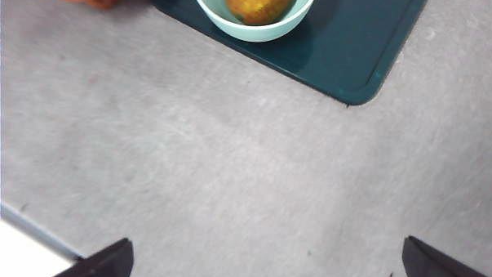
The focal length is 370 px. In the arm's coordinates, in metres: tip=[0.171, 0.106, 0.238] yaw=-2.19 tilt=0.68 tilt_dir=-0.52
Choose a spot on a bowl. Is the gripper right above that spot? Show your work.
Bowl: at (205, 2)
Where the gripper would land: (286, 265)
Gap right in the image ≈ -0.072 m
Gap up in the image ≈ 0.232 m
Image right, in the arm's axes = (cos(yaw), sin(yaw)) = (cos(-2.19), sin(-2.19)) = (-0.580, -0.814)
Image up, in the arm's axes = (-sin(yaw), cos(yaw)) = (0.814, -0.580)
Move = gap right · image right + gap up · image up = -0.072 · (-0.580, -0.814) + 0.232 · (0.814, -0.580) = (0.231, -0.076) m
Target = tip + move = (0.171, 0.106) + (0.231, -0.076) = (0.402, 0.030) m
Distance to move = √(0.231² + (-0.076)²) = 0.243 m
Lined up (within 0.02 m)? 0.243 ≥ 0.02, so no
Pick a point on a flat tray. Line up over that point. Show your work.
Flat tray: at (367, 39)
Where the gripper would land: (286, 265)
Gap right in the image ≈ 0.085 m
Gap up in the image ≈ 0.225 m
Image right, in the arm's axes = (cos(yaw), sin(yaw)) = (cos(-2.19), sin(-2.19)) = (-0.580, -0.814)
Image up, in the arm's axes = (-sin(yaw), cos(yaw)) = (0.814, -0.580)
Move = gap right · image right + gap up · image up = 0.085 · (-0.580, -0.814) + 0.225 · (0.814, -0.580) = (0.134, -0.200) m
Target = tip + move = (0.171, 0.106) + (0.134, -0.200) = (0.305, -0.094) m
Distance to move = √(0.134² + (-0.200)²) = 0.241 m
Lined up to begin with (within 0.02 m)? 0.241 ≥ 0.02, so no
